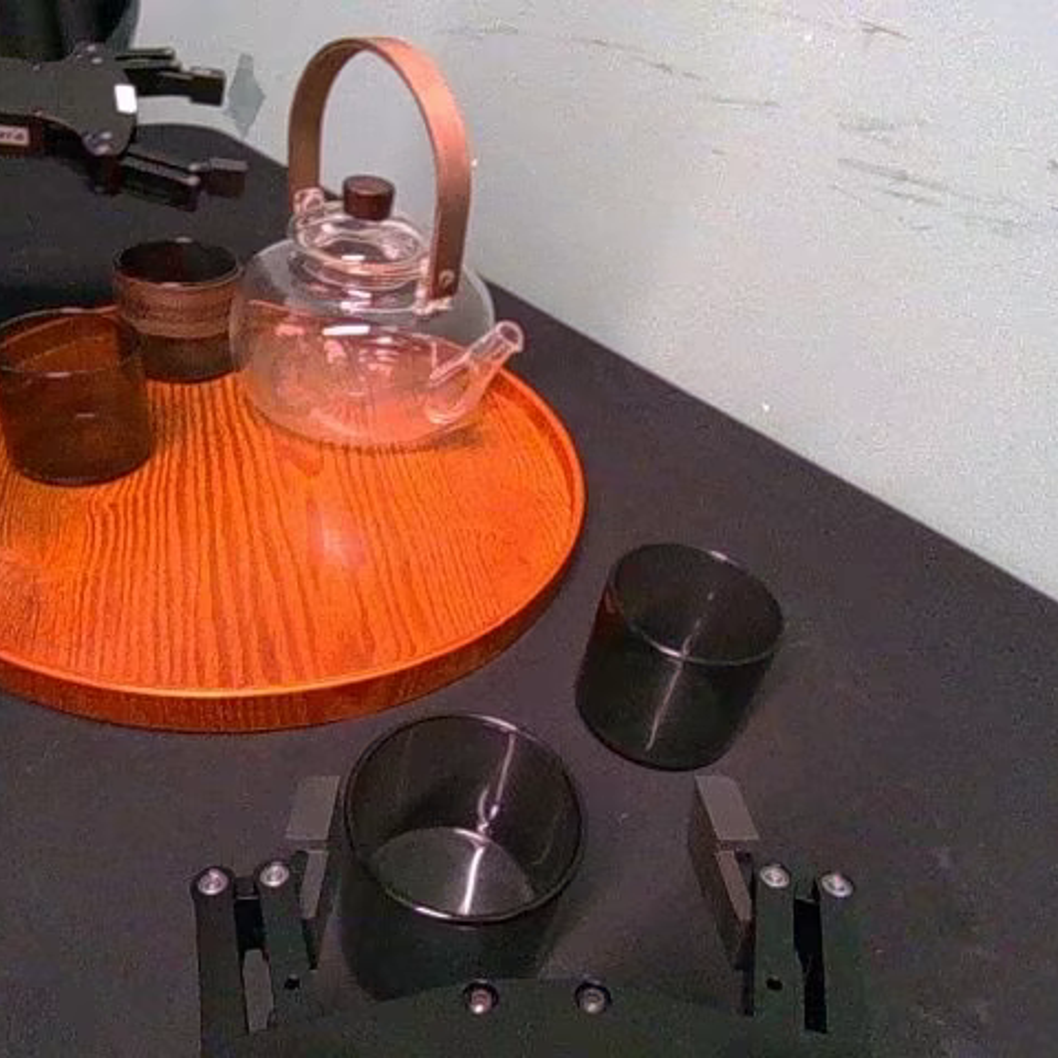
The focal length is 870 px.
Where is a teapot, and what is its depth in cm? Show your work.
Location: (366, 342)
Edges: (302, 73), (405, 443)
Size in pixels = √((405 − 302)² + (443 − 73)²) = 384 px
Physical size ≈ 18.8 cm
Distance from the camera = focal length × physical size / size in pixels = 870 × 18.8 / 384 = 42.6 cm
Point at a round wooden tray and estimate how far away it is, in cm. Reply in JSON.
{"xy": [270, 578], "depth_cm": 36.9}
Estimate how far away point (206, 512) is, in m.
0.399
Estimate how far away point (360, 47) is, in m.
0.392
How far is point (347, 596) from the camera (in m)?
0.367
